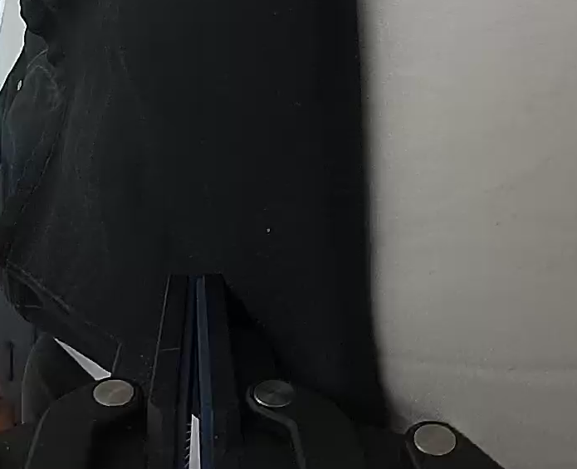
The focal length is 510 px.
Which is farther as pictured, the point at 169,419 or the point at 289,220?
the point at 289,220

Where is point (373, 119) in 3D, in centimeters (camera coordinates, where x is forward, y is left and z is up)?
(10.6, -1.8, 2.4)

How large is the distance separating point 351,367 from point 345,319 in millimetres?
10

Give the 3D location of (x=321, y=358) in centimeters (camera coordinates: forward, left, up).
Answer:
(10.7, -0.7, -2.6)

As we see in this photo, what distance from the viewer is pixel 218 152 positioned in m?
0.125

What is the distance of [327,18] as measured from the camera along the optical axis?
103 millimetres

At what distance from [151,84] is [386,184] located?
0.077 meters

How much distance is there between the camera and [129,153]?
156 mm

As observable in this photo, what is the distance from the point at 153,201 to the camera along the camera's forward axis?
0.147m

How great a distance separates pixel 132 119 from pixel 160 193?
2.8 cm

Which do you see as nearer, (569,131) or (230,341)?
(569,131)

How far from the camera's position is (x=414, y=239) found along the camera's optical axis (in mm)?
99

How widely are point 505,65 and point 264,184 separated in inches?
2.30

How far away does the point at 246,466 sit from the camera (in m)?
0.072

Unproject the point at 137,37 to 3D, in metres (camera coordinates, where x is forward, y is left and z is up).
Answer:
(0.143, 0.045, 0.059)

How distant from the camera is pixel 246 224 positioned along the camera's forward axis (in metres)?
0.120

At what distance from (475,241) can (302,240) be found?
37 millimetres

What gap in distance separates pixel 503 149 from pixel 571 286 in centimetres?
2.6

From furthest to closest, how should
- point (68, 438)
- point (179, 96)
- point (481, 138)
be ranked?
point (179, 96) → point (481, 138) → point (68, 438)

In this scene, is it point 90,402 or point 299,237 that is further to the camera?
point 299,237

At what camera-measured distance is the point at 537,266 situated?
0.256 ft

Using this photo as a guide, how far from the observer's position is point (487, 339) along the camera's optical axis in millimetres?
85

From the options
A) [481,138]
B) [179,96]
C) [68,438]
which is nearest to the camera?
[68,438]
